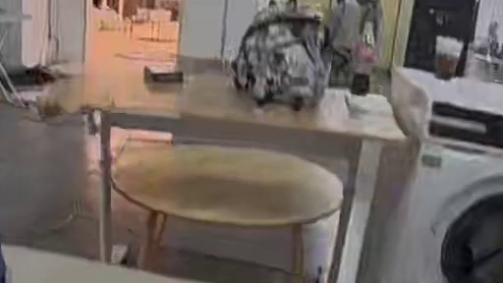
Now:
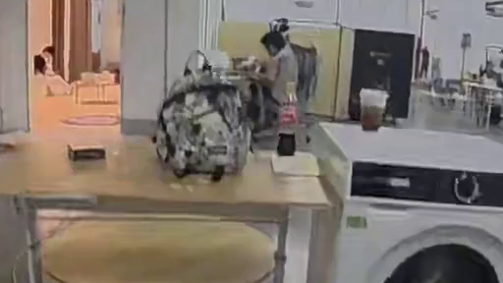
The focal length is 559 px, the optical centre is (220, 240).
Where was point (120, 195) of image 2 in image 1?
[202, 115]
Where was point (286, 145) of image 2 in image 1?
[360, 85]
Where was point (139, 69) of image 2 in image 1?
[200, 7]
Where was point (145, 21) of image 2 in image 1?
out of view
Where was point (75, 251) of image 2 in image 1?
[146, 171]
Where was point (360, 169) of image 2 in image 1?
[439, 109]
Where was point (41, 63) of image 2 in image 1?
out of view
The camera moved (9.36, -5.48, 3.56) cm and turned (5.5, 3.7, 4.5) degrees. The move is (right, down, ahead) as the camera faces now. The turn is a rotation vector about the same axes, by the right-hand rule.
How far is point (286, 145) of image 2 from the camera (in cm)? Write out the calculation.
Same point in image 1: (360, 85)
Lens distortion: too large to triangulate
Depth ~ 175.9 cm
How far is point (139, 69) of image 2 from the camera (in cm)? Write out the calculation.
Same point in image 1: (200, 7)
Lens distortion: too large to triangulate
Depth ~ 591.5 cm
